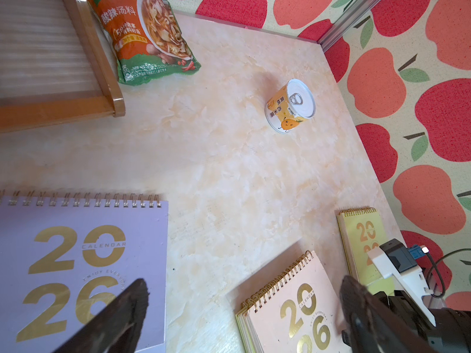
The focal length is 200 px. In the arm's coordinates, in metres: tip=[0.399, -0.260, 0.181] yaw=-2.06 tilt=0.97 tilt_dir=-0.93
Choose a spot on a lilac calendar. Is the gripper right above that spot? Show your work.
Lilac calendar: at (52, 254)
Going straight down, the gripper lands at: (167, 269)
Offset right in the picture ≈ -0.101 m
Offset up in the picture ≈ 0.014 m
Picture right, in the arm's axes = (cos(yaw), sin(yaw)) = (cos(-2.06), sin(-2.06)) = (-0.470, -0.883)
Picture up, in the arm's axes = (-sin(yaw), cos(yaw)) = (0.883, -0.470)
Move = offset right · picture right + offset up · picture up = -0.101 · (-0.470, -0.883) + 0.014 · (0.883, -0.470) = (0.060, 0.083) m
Goal = tip + move = (0.399, -0.260) + (0.060, 0.083) = (0.459, -0.177) m
Distance to move = √(0.060² + 0.083²) = 0.102 m
Lined up (within 0.02 m)? 0.102 ≥ 0.02, so no
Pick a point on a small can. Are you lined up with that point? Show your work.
Small can: at (290, 107)
Going straight down, the gripper lands at: (167, 269)
Offset right in the picture ≈ 0.167 m
Offset up in the picture ≈ 0.238 m
Picture right, in the arm's axes = (cos(yaw), sin(yaw)) = (cos(-2.06), sin(-2.06)) = (-0.470, -0.883)
Picture up, in the arm's axes = (-sin(yaw), cos(yaw)) = (0.883, -0.470)
Move = offset right · picture right + offset up · picture up = 0.167 · (-0.470, -0.883) + 0.238 · (0.883, -0.470) = (0.132, -0.259) m
Goal = tip + move = (0.399, -0.260) + (0.132, -0.259) = (0.531, -0.519) m
Distance to move = √(0.132² + (-0.259)²) = 0.291 m
Lined up (within 0.02 m)? 0.291 ≥ 0.02, so no
